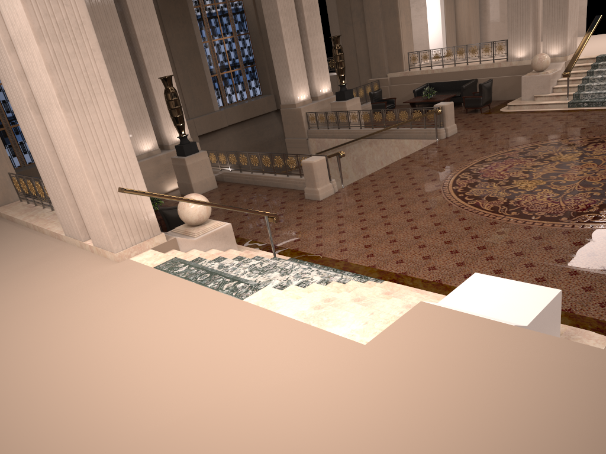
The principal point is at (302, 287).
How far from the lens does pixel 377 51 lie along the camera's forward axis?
19.2 m

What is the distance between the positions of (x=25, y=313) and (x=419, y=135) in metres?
11.0

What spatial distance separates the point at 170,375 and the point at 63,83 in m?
3.84

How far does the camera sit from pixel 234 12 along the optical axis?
22.7 meters

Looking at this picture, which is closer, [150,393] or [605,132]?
[150,393]

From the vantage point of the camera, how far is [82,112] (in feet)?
20.1

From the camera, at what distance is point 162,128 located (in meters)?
13.8

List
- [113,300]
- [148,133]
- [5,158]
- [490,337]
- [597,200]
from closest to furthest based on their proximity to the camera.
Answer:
[490,337] → [113,300] → [597,200] → [5,158] → [148,133]

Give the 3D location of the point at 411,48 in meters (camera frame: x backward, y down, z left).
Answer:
(-18.89, -8.65, -3.91)

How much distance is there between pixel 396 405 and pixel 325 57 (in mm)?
16029

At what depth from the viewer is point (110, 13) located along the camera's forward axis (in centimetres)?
1222

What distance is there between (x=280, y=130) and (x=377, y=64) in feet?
23.4

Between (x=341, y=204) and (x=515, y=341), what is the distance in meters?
6.87

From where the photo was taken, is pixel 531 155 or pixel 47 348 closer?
pixel 47 348

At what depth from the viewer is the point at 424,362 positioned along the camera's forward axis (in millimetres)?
3729

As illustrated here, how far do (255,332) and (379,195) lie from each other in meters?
6.50

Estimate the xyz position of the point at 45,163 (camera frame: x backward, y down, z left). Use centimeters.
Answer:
(-715, -169, 354)

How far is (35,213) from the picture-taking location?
9688mm

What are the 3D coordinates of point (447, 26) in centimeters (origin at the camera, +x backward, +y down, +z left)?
(-2131, -1066, -591)

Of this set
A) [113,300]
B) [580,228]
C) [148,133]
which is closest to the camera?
[113,300]

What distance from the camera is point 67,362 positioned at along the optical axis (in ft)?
15.4

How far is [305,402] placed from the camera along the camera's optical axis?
358 cm

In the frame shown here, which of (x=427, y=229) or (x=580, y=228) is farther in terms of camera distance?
(x=427, y=229)
